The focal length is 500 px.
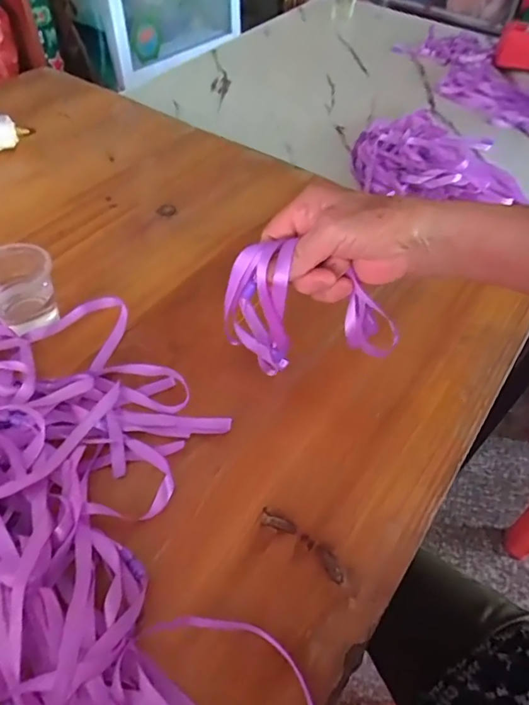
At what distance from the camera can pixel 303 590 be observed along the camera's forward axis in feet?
1.081

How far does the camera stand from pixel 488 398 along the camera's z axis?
0.442 m

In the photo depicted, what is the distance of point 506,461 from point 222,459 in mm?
1087

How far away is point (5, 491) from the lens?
12.84 inches

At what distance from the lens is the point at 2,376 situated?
395mm

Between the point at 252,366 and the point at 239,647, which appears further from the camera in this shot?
the point at 252,366

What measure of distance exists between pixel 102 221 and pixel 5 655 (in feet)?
1.395

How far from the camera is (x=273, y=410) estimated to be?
0.417m

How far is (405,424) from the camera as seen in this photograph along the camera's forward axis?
0.420 m

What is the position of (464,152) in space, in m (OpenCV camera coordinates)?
(0.306, -0.306, 0.764)

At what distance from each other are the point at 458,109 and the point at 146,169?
1.872 feet

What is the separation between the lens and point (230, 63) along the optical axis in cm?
93.0

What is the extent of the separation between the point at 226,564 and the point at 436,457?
18.5 cm

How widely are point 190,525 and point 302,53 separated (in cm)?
103.1

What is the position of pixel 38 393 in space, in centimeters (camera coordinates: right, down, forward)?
(-18.0, 3.2, 39.8)

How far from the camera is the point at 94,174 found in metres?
0.641

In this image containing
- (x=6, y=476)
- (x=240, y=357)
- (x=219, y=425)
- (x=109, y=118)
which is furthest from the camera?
(x=109, y=118)

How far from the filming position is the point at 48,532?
315 mm

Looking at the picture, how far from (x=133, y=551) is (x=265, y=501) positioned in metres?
0.096

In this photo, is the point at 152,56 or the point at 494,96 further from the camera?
the point at 152,56

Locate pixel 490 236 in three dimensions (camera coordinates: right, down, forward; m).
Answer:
(0.149, -0.076, 0.331)

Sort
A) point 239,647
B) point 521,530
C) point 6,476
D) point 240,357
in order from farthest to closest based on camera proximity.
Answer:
point 521,530
point 240,357
point 6,476
point 239,647
